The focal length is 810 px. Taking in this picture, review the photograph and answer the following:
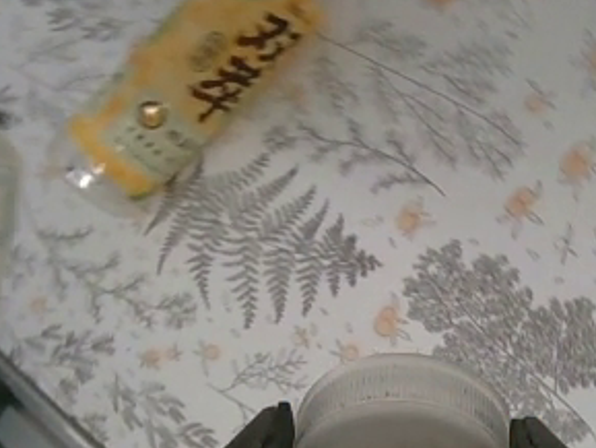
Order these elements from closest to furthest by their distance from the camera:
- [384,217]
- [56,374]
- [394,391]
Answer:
[394,391] → [384,217] → [56,374]

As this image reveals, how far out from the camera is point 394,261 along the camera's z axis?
451mm

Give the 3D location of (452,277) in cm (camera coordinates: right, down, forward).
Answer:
(8.4, 2.9, 43.4)

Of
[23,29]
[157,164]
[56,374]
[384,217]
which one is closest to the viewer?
[384,217]

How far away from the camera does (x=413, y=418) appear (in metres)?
0.129

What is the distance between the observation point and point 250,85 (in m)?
0.489

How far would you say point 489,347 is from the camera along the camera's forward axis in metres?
0.415

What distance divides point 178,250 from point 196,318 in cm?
4.6

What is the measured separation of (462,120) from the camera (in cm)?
45.4

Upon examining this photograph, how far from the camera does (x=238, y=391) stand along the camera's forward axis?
47.5 centimetres

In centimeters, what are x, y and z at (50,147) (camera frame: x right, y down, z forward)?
(-16.3, -4.9, 58.0)

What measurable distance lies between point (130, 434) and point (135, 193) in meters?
0.145

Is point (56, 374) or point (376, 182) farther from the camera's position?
point (56, 374)

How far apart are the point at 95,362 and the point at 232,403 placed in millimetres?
101

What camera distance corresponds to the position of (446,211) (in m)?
0.445

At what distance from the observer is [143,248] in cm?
52.8

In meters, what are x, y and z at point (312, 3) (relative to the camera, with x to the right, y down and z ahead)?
(0.010, -0.122, 0.474)

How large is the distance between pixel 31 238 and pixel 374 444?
476 millimetres

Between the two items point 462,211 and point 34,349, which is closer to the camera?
point 462,211

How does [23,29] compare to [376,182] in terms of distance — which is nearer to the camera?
[376,182]

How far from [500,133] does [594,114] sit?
0.169ft

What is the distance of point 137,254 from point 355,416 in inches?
16.24

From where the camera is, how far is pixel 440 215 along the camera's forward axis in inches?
17.56
